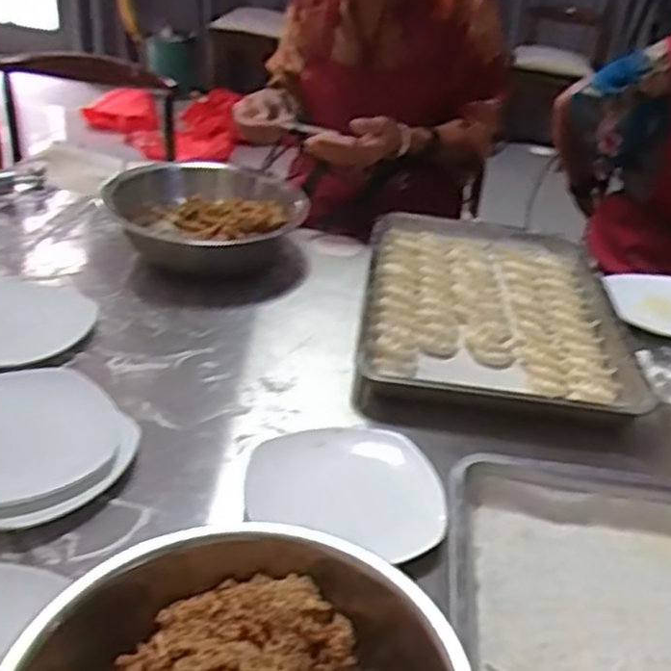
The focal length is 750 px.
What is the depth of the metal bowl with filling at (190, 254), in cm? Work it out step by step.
Edges: (101, 202), (310, 203)
True size ≈ 31.5 cm
Size in pixels = √((310 - 101)² + (203 - 202)²) = 209 px
Depth = focal length · true size / size in pixels = 750 · 31.5 / 209 = 113.0 cm
